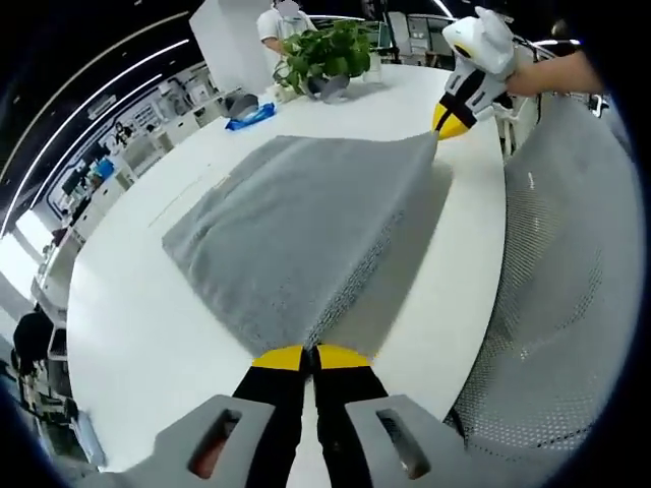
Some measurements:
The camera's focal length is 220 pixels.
What's the camera's distance to point (495, 229)?
Options: 13 cm | 19 cm | 10 cm
19 cm

the depth at point (329, 140)?
Options: 36 cm | 22 cm | 59 cm | 97 cm
36 cm

Compared with point (153, 259), is point (238, 371) closer to the camera?
Options: No | Yes
Yes

Find the real distance, not the image one, between point (238, 371) and point (329, 140).
Options: 37 cm | 61 cm
37 cm

Find the difference in distance from the camera, point (343, 136) versus point (463, 399).
Options: 15 cm | 27 cm | 4 cm | 8 cm
27 cm

Quick one: depth of point (138, 299)?
Options: 16 cm | 58 cm | 38 cm | 25 cm
25 cm

